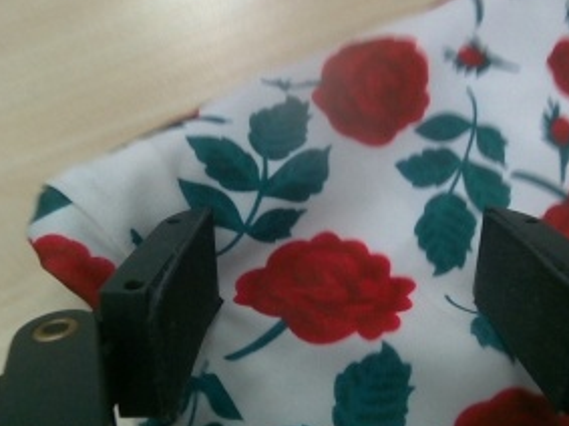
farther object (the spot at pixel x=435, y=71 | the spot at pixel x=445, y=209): spot at pixel x=435, y=71
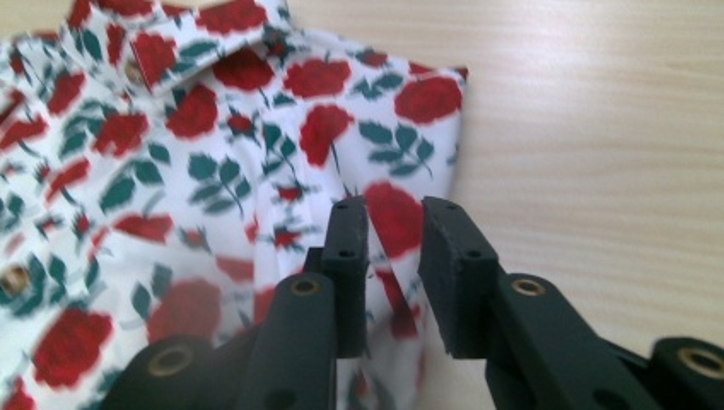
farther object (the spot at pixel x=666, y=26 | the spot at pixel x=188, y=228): spot at pixel x=666, y=26
